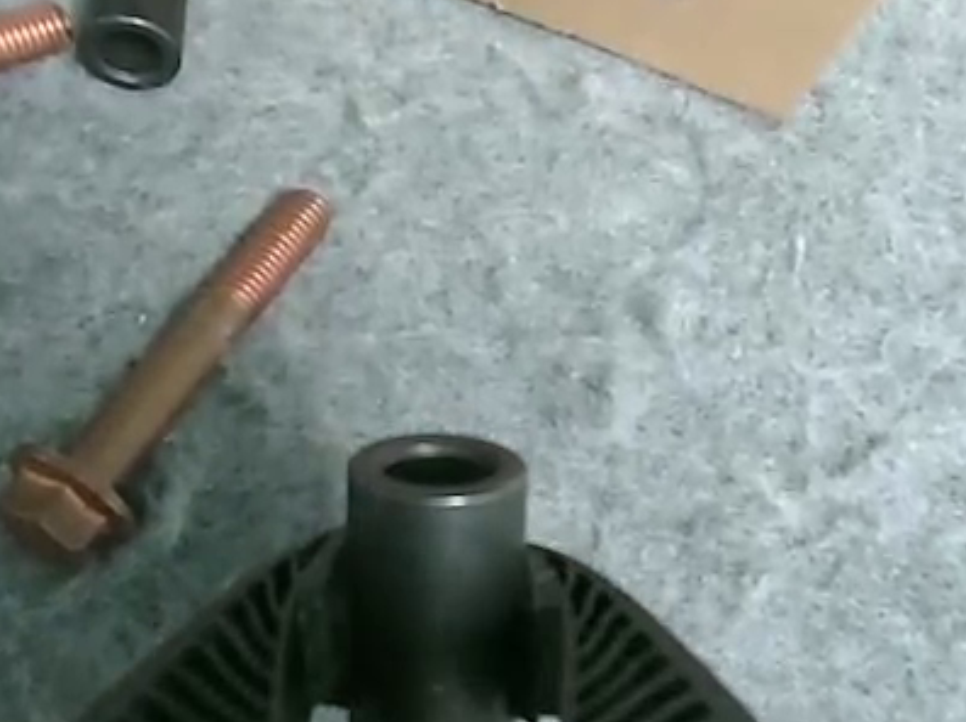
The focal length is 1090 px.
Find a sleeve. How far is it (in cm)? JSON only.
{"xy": [439, 701], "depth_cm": 11.6}
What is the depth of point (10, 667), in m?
0.152
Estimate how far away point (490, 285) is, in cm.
19.6
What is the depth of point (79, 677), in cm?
15.3
